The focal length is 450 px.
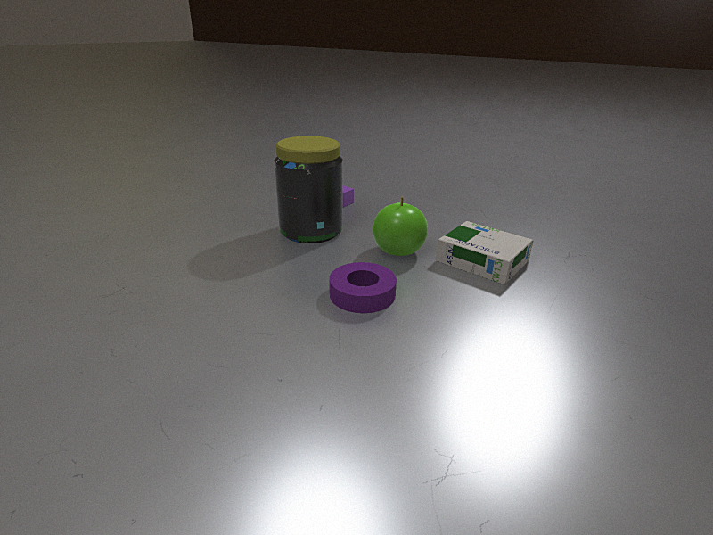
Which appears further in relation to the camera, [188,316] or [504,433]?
[188,316]

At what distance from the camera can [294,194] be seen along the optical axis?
51.7 centimetres

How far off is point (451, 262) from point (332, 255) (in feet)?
0.45

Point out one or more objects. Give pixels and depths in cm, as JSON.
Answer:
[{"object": "box", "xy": [484, 251], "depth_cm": 47.6}, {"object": "jar", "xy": [309, 188], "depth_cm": 51.1}]

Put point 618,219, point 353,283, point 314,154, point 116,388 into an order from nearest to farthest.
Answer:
1. point 116,388
2. point 353,283
3. point 314,154
4. point 618,219

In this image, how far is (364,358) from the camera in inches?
14.35

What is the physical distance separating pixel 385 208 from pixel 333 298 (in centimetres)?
13.6

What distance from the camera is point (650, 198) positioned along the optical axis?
716 millimetres

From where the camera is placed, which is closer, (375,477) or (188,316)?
(375,477)

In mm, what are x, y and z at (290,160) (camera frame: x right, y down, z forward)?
(-73, -119, 502)

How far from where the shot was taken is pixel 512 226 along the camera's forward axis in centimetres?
60.6

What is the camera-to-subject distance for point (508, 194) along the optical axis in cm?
71.9

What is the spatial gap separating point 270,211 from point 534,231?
0.36 metres

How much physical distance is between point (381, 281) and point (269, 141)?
68.0cm

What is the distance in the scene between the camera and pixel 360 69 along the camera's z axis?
2.50m

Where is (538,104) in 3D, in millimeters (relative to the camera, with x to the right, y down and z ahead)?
(621, -554, 1527)

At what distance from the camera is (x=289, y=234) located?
21.51 inches

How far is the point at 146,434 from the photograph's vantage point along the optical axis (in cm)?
29.5
